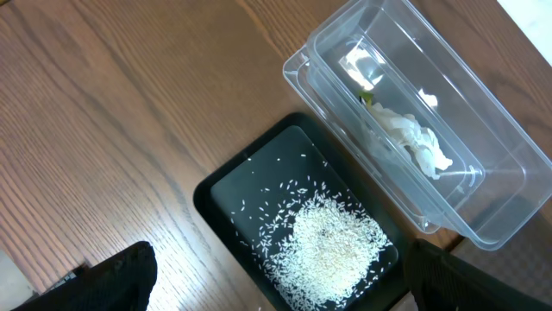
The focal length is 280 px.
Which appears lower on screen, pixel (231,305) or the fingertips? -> pixel (231,305)
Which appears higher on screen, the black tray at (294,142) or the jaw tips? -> the black tray at (294,142)
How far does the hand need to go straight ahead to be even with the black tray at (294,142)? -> 29.9 centimetres
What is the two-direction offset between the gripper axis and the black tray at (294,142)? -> 2.3 centimetres right, 8.8 centimetres down
